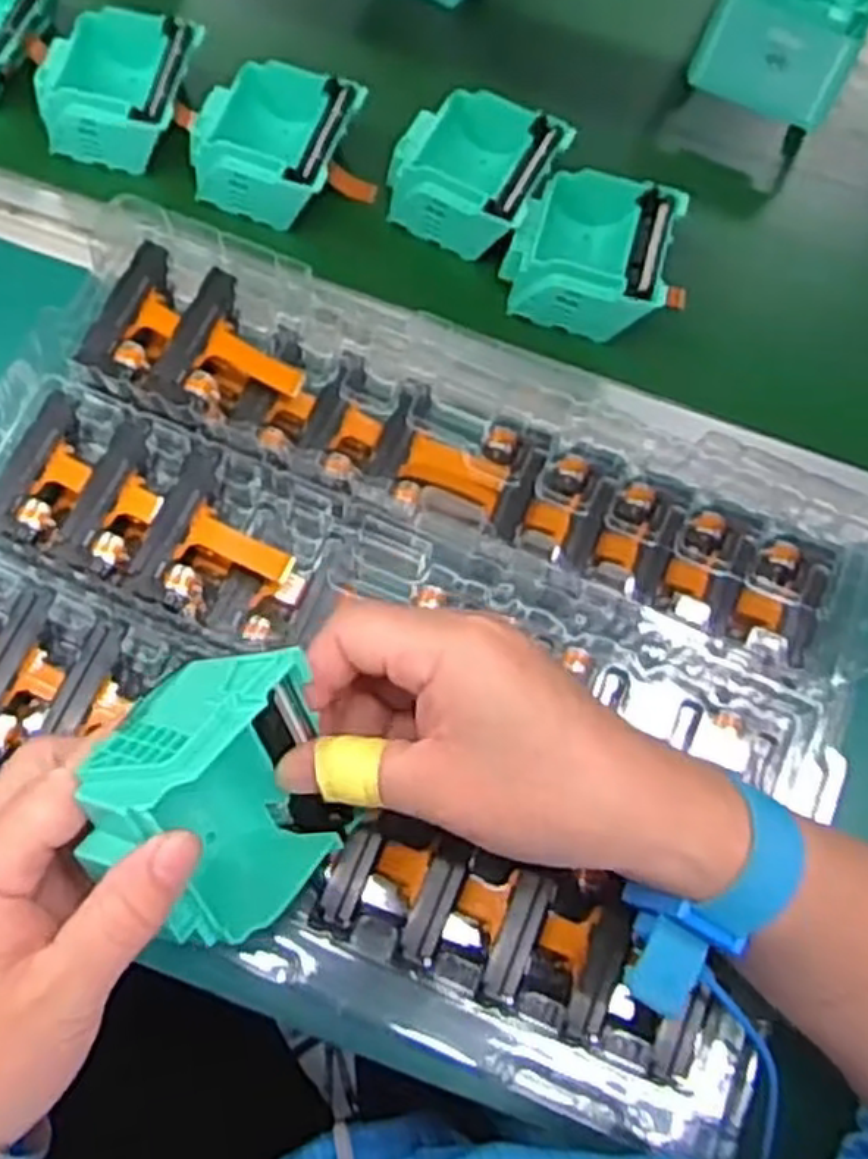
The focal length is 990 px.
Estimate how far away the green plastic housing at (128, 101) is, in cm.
53.9
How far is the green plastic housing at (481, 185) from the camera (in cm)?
53.3
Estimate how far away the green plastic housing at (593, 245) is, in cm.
51.9
